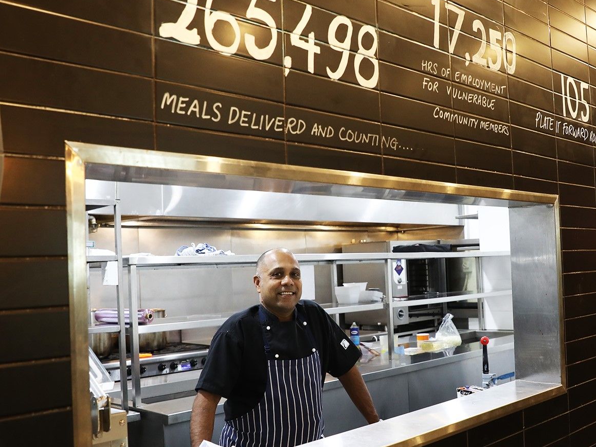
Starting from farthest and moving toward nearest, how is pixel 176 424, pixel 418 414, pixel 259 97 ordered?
pixel 176 424
pixel 418 414
pixel 259 97

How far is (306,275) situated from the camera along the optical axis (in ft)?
17.0

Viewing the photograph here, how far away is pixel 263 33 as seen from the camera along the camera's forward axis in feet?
5.02

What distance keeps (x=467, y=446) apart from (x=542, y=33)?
1.51 metres

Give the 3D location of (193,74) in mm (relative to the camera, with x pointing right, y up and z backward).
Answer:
(-212, 309, -1412)

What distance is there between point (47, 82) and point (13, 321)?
415 millimetres

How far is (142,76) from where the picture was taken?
1.34 meters

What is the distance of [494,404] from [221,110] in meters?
1.29

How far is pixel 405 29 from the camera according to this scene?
74.0 inches

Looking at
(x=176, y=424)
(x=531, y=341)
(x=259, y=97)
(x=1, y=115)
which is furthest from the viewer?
(x=176, y=424)

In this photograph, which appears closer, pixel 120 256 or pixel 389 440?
pixel 389 440

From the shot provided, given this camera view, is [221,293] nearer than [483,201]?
No

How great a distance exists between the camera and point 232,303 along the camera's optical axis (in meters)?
5.78

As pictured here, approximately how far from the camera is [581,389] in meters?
2.40

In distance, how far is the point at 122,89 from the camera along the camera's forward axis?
4.31 feet

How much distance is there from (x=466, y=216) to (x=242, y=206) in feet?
7.41

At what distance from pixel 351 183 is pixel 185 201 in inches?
150

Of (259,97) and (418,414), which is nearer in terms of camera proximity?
(259,97)

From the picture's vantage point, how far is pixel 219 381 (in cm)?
244

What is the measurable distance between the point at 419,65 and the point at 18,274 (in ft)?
4.05

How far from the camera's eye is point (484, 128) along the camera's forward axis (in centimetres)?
209

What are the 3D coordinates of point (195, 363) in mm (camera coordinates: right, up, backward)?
(-671, -936, -4494)

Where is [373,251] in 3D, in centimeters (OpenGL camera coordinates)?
(77, -28, -658)
